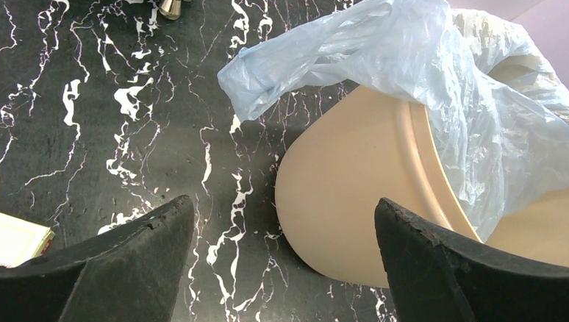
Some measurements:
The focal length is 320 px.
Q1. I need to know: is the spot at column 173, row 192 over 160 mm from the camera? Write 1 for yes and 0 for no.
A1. 1

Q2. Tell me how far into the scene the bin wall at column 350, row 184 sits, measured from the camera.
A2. roughly 244 mm

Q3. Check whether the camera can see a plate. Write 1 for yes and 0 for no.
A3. 0

